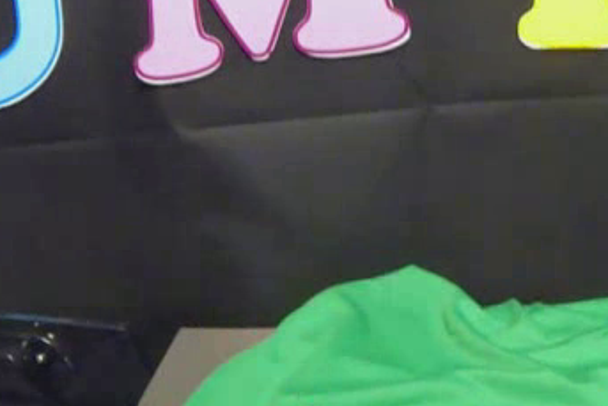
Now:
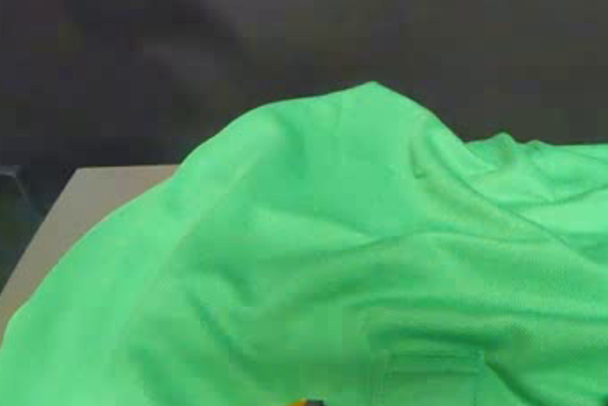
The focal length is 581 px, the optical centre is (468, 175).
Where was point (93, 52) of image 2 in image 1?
[155, 222]
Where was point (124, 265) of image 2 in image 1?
[252, 401]
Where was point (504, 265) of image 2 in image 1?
[521, 390]
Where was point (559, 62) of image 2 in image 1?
[574, 220]
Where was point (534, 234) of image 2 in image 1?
[540, 369]
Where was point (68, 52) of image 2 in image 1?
[131, 220]
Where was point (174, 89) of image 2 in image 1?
[231, 258]
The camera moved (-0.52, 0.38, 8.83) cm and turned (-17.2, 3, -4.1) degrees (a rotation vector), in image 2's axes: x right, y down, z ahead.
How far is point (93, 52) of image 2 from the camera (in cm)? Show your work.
In image 1: (155, 222)
Lens distortion: too large to triangulate
Depth: about 58.4 cm
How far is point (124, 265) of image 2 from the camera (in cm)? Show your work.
In image 1: (252, 401)
Lens distortion: too large to triangulate
Depth: about 16.4 cm
